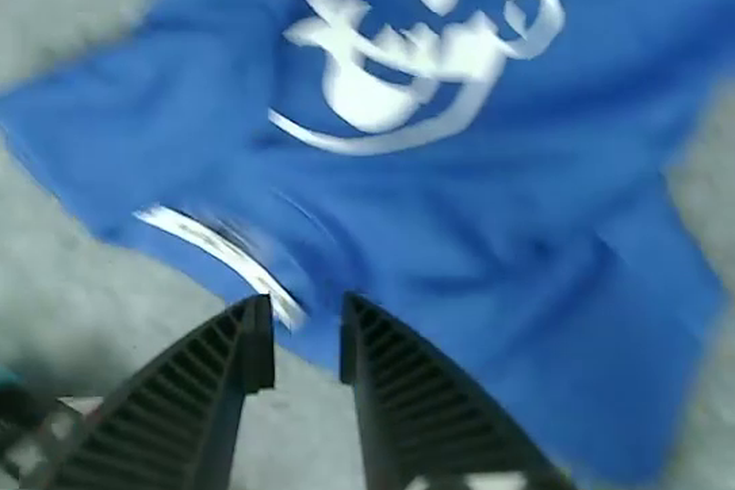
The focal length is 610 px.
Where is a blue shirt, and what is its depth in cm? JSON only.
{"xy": [447, 194], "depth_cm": 25.9}
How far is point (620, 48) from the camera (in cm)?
24.3
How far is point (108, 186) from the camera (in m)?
0.278
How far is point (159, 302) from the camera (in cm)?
29.6
